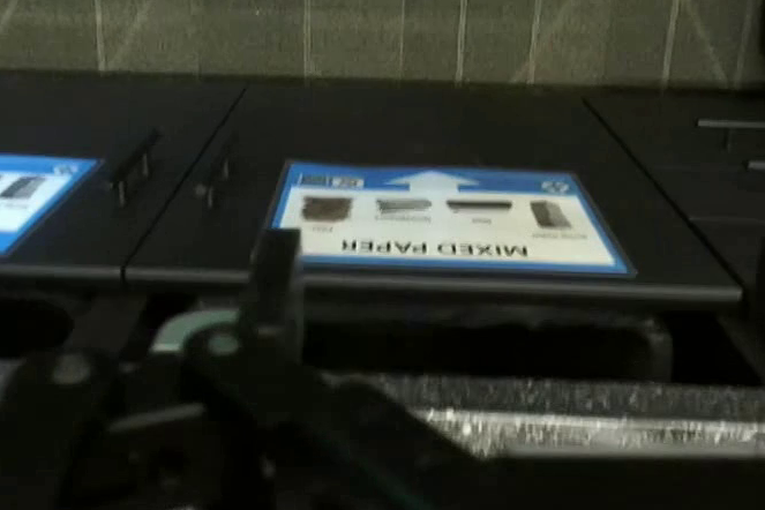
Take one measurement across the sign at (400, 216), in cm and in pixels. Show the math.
Real size ≈ 28.2 cm
Endpoints: (275, 212), (601, 224)
Apparent size = √((601 - 275)² + (224 - 212)²) = 326 px
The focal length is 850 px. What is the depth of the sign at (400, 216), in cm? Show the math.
Depth = focal length · real size / apparent size = 850 · 28.2 / 326 = 73.5 cm
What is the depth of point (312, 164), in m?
0.860
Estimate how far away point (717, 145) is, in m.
0.953
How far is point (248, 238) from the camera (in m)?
0.684
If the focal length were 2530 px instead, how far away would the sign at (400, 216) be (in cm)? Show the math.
Depth = focal length · real size / apparent size = 2530 · 28.2 / 326 = 218.9 cm
